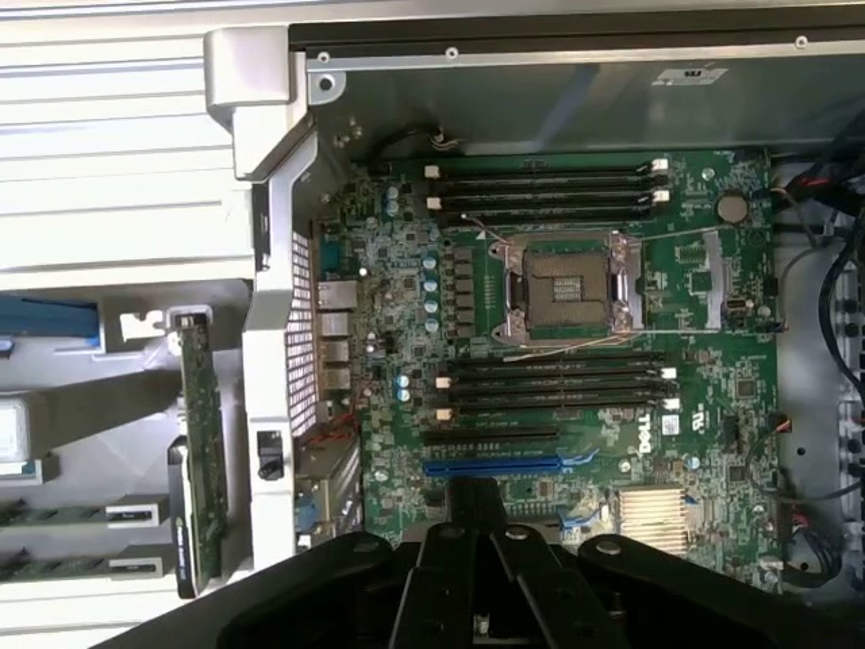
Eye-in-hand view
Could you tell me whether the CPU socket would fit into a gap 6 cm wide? No
